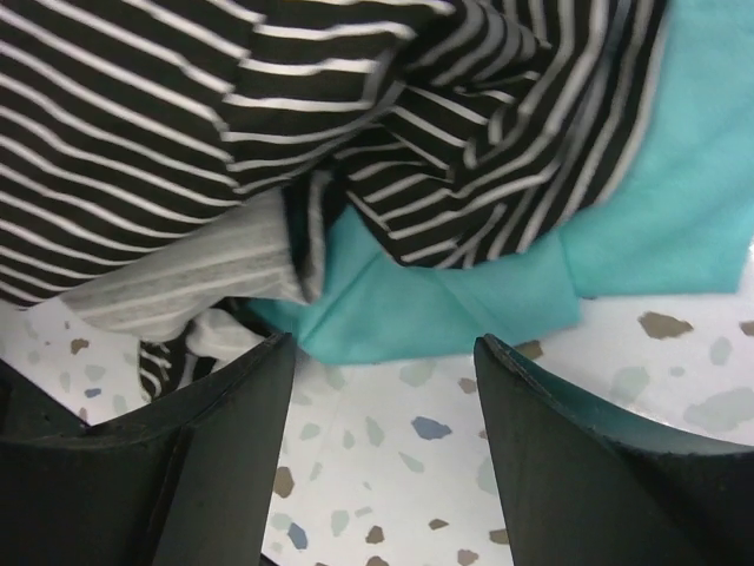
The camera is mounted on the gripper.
teleop check: sideways distance from claw to the teal cloth at pixel x=674, y=230?
[a] left: 0.106 m [b] right: 0.106 m

[b]

If I'm looking through this camera, how far away is the teal cloth at pixel x=674, y=230?
[a] 0.168 m [b] 0.301 m

[a]

